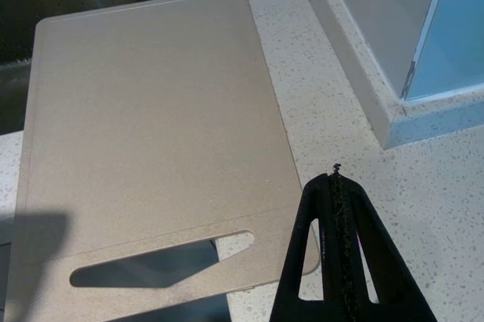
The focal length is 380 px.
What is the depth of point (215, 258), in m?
0.323
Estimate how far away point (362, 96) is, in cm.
38.4
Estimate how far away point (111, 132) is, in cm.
38.6
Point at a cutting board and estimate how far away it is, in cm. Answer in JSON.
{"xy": [155, 134], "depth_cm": 38.3}
